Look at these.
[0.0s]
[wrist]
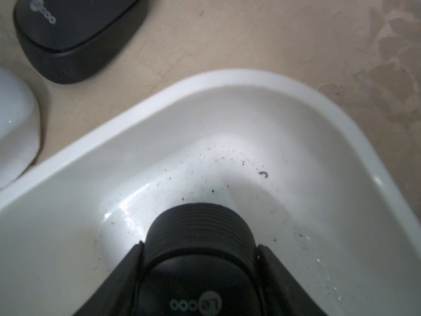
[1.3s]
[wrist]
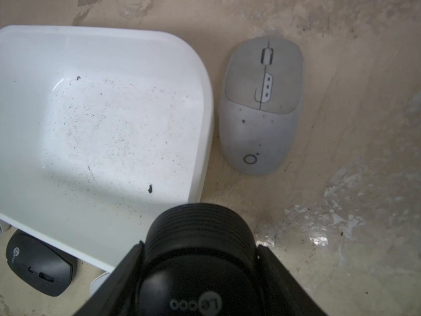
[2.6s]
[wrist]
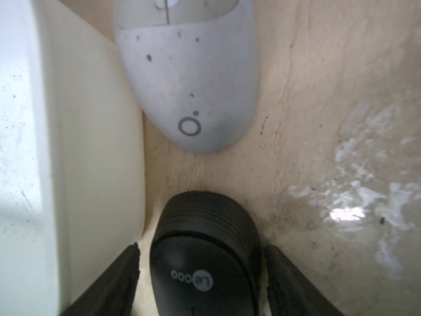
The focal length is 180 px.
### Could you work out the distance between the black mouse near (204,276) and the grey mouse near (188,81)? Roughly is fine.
8cm

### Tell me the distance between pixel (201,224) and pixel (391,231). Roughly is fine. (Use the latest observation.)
9cm

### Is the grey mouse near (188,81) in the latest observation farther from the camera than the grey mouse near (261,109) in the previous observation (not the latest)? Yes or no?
no

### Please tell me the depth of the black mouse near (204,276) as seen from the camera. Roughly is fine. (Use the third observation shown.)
9cm

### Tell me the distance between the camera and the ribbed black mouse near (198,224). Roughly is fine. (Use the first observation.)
8cm

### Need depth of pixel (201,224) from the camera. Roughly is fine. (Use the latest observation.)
9cm

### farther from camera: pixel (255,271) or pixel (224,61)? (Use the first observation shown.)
pixel (224,61)

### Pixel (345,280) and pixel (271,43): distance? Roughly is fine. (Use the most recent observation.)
12cm

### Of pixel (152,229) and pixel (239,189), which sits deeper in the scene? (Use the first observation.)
pixel (239,189)

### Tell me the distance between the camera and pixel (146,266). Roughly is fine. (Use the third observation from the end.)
7cm

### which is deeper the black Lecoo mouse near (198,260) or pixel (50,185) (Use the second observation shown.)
pixel (50,185)

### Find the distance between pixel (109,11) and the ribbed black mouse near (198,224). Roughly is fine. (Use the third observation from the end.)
13cm

